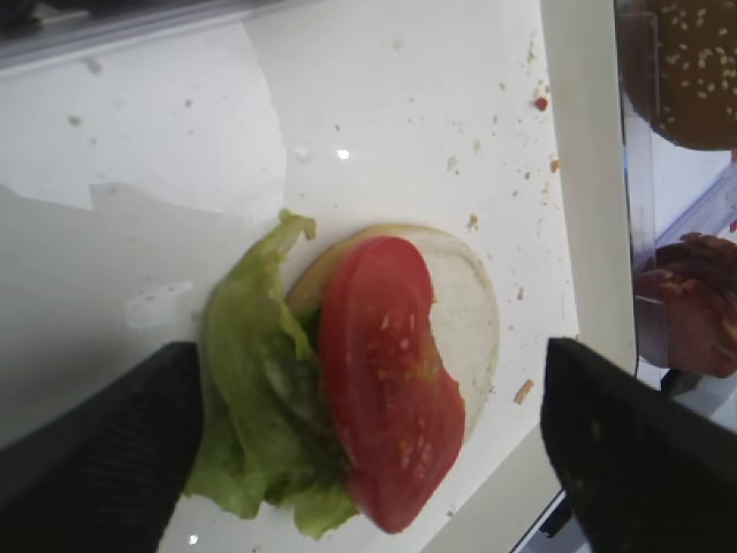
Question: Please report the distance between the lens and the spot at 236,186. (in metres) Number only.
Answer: 0.147

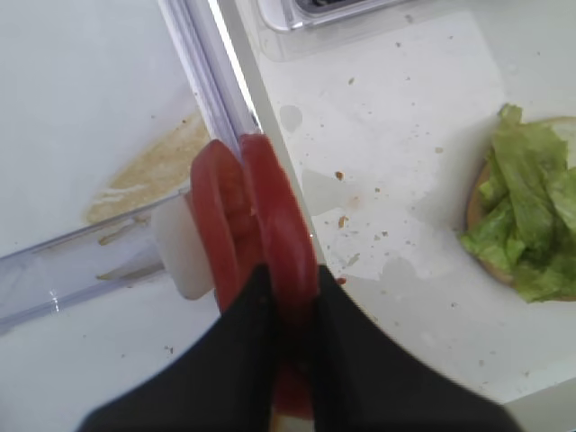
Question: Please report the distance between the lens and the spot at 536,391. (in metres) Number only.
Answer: 0.243

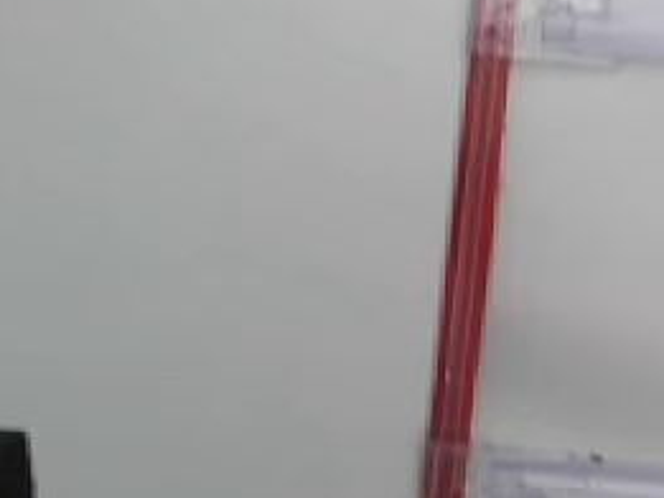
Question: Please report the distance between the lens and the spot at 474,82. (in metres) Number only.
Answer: 0.299

